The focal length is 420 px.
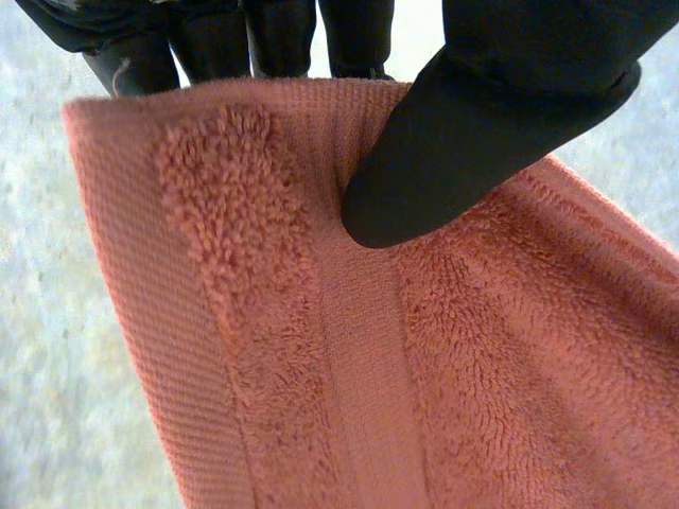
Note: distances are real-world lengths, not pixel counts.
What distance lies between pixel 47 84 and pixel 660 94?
1.168 m

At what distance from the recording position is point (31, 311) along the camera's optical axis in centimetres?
59.4

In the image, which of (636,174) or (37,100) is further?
(636,174)

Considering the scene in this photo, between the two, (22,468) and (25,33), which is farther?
(25,33)

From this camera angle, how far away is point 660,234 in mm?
786

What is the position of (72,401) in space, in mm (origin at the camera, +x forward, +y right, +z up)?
(576, -374, -200)

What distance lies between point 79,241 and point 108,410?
25.4cm

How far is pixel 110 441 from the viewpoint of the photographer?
1.874ft

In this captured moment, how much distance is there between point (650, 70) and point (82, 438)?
1.244 metres

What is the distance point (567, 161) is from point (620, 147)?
12.9cm

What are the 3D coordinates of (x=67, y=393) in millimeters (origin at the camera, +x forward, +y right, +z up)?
(576, -382, -190)

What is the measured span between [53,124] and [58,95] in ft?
0.169

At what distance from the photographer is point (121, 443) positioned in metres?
0.573

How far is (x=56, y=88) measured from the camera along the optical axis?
67.3 centimetres

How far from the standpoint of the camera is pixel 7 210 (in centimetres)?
62.0

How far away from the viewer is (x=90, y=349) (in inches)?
23.37

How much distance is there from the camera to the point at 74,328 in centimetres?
59.7

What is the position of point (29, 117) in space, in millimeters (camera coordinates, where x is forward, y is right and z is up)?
(656, -495, 225)

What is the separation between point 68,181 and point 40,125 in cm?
10.6

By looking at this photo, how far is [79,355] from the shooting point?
1.934ft

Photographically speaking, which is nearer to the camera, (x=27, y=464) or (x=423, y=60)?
(x=27, y=464)
